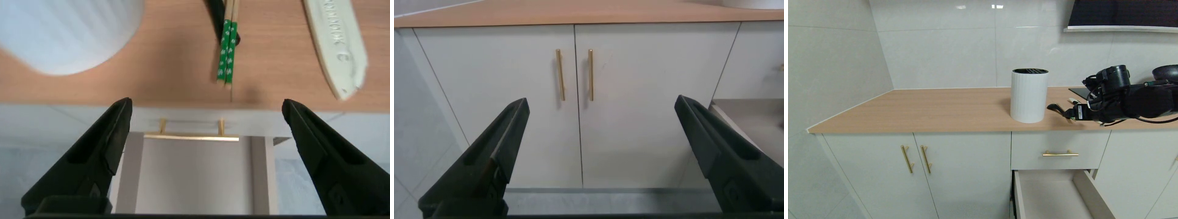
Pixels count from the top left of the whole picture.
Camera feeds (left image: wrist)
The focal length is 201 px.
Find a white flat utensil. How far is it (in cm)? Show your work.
Pixel: (335, 49)
Opposite edges: (316, 52), (362, 38)
Apparent size = √((362 - 316)² + (52 - 38)²) = 48 px
Actual size ≈ 4.6 cm
Distance from the camera = focal length × actual size / apparent size = 201 × 4.6 / 48 = 19.3 cm
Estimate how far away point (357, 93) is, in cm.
20.2
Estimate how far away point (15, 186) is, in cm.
93.8
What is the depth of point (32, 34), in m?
0.169
